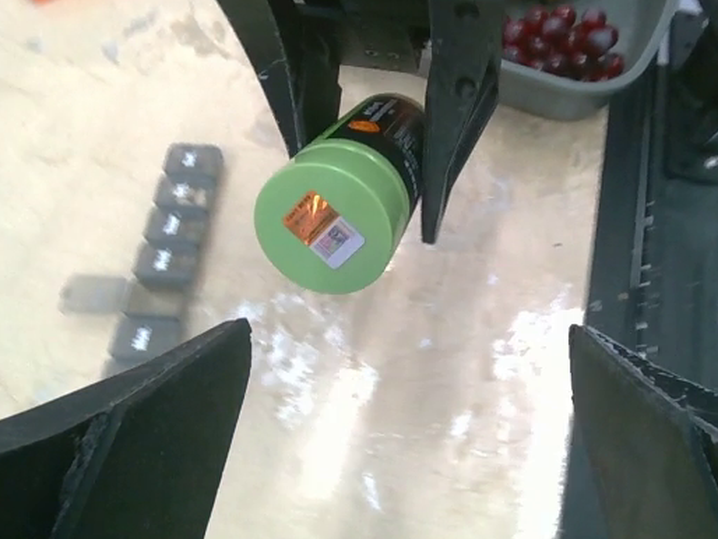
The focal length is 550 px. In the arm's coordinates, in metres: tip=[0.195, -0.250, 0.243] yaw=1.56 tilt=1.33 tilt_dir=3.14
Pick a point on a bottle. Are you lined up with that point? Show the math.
Bottle: at (338, 203)
Going straight down, the gripper lands at: (424, 454)
Gap right in the picture ≈ -0.025 m
Gap up in the picture ≈ 0.049 m
Picture right, in the arm's axes = (cos(yaw), sin(yaw)) = (cos(1.56), sin(1.56)) = (0.011, 1.000)
Picture up, in the arm's axes = (-sin(yaw), cos(yaw)) = (-1.000, 0.011)
Move = gap right × picture right + gap up × picture up = -0.025 × (0.011, 1.000) + 0.049 × (-1.000, 0.011) = (-0.049, -0.024) m
Target = tip + move = (0.195, -0.250) + (-0.049, -0.024) = (0.146, -0.274) m
Distance to move = √((-0.049)² + (-0.024)²) = 0.055 m
Lined up (within 0.02 m)? 0.055 ≥ 0.02, so no
